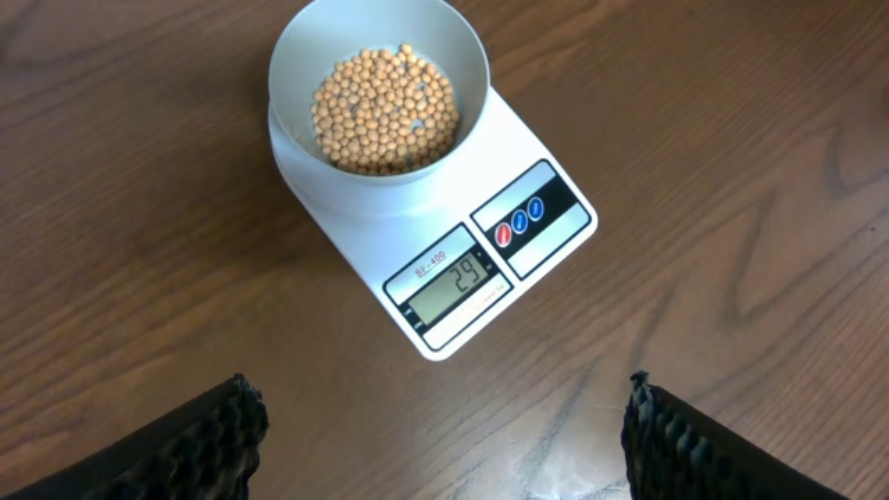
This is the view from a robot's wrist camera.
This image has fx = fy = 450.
the scale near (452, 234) left-right offset from the jaws:
Right: 0.1 inches.
